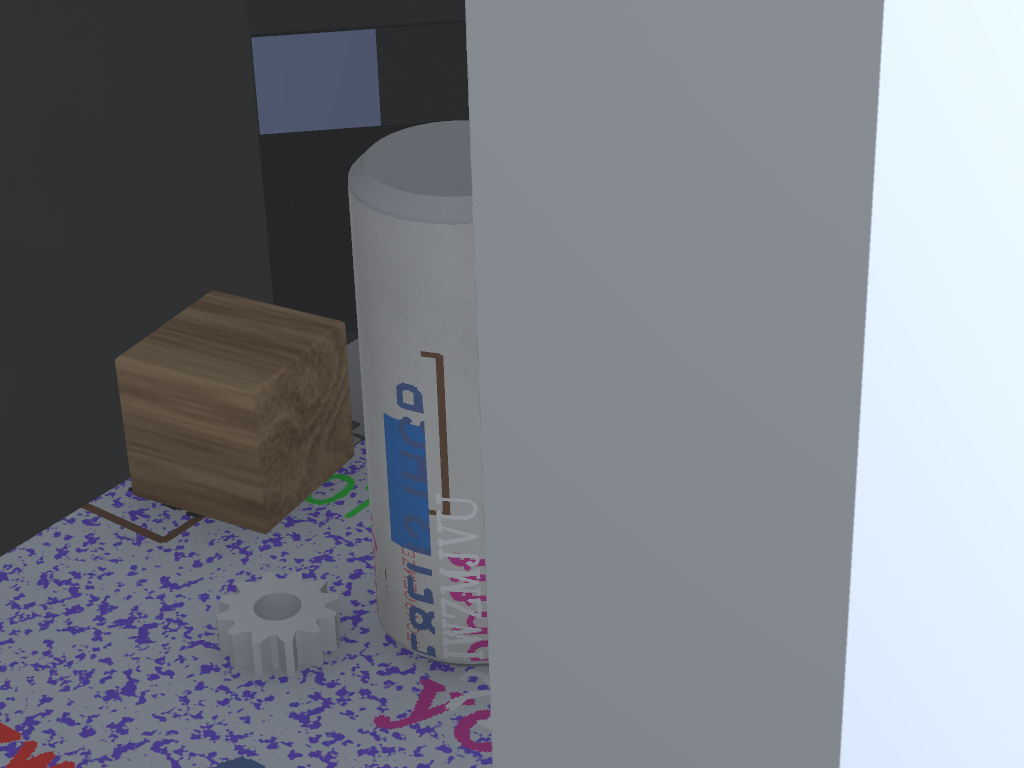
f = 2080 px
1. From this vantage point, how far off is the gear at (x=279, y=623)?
approx. 54.1 cm
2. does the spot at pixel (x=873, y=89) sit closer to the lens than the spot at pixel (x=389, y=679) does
yes
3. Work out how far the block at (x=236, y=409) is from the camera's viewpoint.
approx. 57.8 cm
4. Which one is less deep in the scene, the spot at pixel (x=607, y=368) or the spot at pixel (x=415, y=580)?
the spot at pixel (x=607, y=368)
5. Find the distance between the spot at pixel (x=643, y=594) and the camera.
approx. 36.8 cm
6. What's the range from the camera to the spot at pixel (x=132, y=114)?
approx. 108.6 cm
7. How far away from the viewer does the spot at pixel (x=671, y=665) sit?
approx. 37.3 cm
